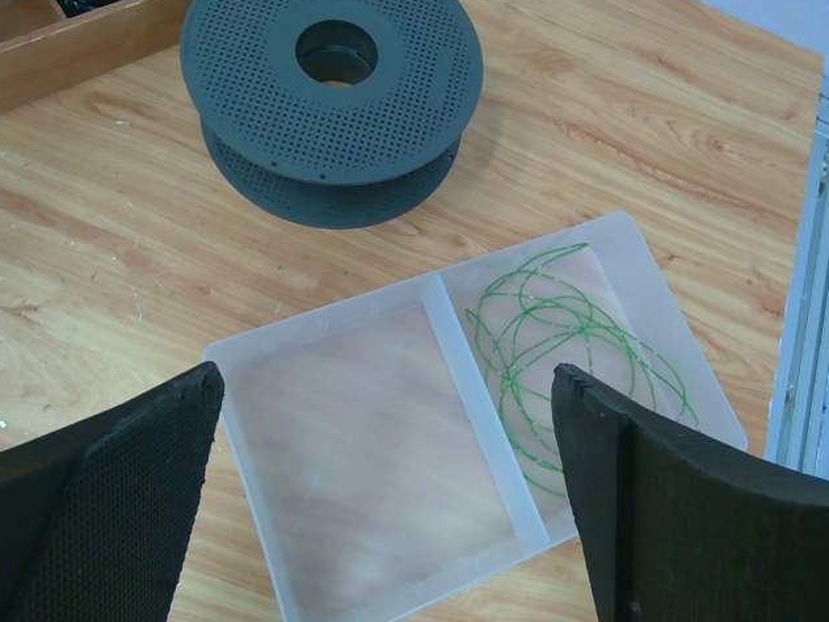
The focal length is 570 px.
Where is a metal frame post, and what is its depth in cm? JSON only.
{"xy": [824, 253], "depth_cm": 50.0}
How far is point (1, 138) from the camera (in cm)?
39.0
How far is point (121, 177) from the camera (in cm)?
39.4
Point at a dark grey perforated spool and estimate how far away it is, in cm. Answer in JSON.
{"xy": [331, 91], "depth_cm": 36.3}
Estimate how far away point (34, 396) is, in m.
0.34
